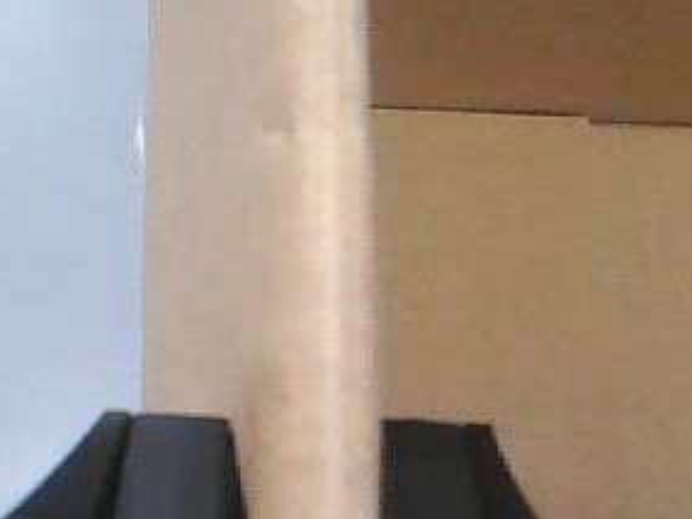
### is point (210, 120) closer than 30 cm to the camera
Yes

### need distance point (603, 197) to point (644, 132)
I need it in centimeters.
4.7 cm

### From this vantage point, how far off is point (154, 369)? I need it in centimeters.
21.5 cm

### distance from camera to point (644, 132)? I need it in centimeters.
46.6 cm

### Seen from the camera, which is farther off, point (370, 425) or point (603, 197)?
Point (603, 197)

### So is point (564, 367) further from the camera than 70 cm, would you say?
No

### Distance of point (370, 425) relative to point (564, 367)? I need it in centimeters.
27.8 cm

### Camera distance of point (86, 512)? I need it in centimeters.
9.1 cm

